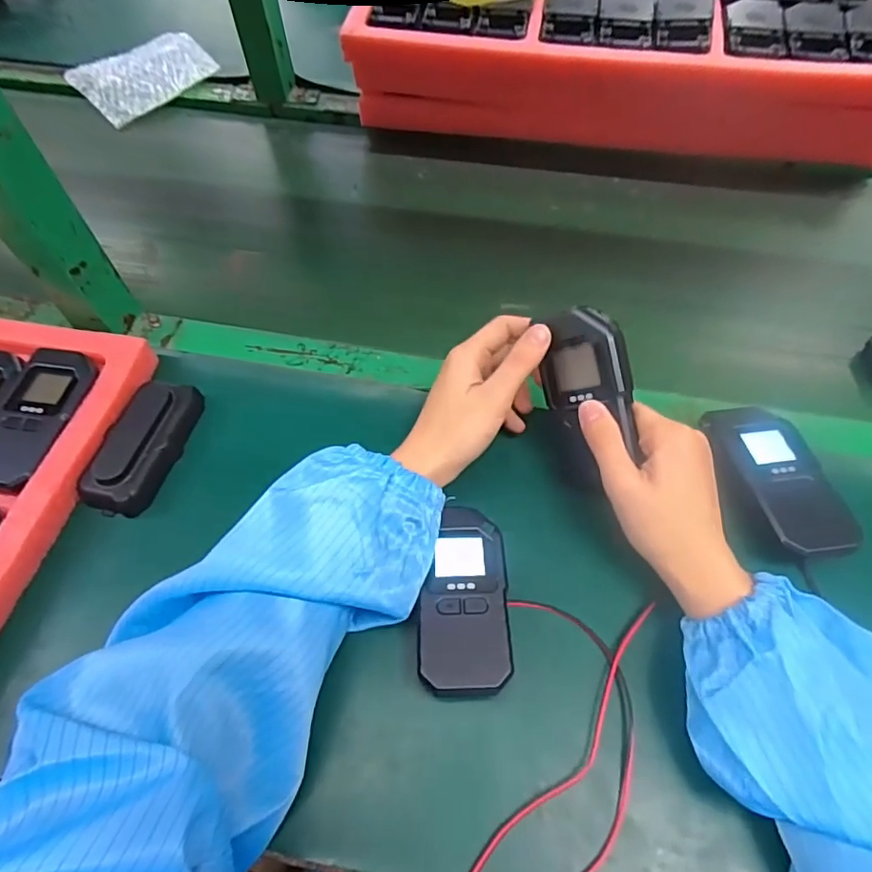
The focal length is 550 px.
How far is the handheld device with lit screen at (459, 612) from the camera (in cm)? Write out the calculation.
Opposite edges: (453, 504), (467, 695)
True size ≈ 11.9 cm
Size in pixels = √((467 - 453)² + (695 - 504)²) = 192 px
Distance from the camera = focal length × true size / size in pixels = 550 × 11.9 / 192 = 34.1 cm
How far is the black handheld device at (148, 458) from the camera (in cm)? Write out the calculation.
Opposite edges: (179, 385), (103, 511)
True size ≈ 11.1 cm
Size in pixels = √((179 - 103)² + (511 - 385)²) = 147 px
Distance from the camera = focal length × true size / size in pixels = 550 × 11.1 / 147 = 41.5 cm
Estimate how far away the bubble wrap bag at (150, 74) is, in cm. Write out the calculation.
Opposite edges: (89, 102), (198, 43)
True size ≈ 16.1 cm
Size in pixels = √((198 - 89)² + (102 - 43)²) = 124 px
Distance from the camera = focal length × true size / size in pixels = 550 × 16.1 / 124 = 71.4 cm
